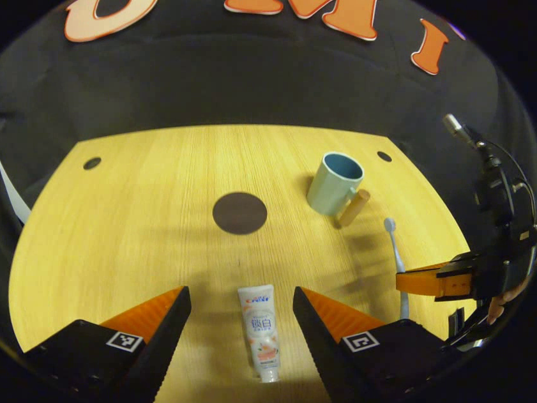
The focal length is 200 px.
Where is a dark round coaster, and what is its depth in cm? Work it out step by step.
Position in the image: (240, 211)
Opposite edges: (212, 213), (266, 213)
Apparent size = 266 - 212 = 54 px
True size ~ 8.8 cm
Distance = focal length * true size / apparent size = 200 * 8.8 / 54 = 32.6 cm
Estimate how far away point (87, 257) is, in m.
0.248
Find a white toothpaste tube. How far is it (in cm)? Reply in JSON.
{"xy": [255, 296], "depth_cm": 22.2}
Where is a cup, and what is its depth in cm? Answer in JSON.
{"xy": [334, 182], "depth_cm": 28.6}
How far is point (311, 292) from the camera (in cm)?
13.1
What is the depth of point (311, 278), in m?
0.259
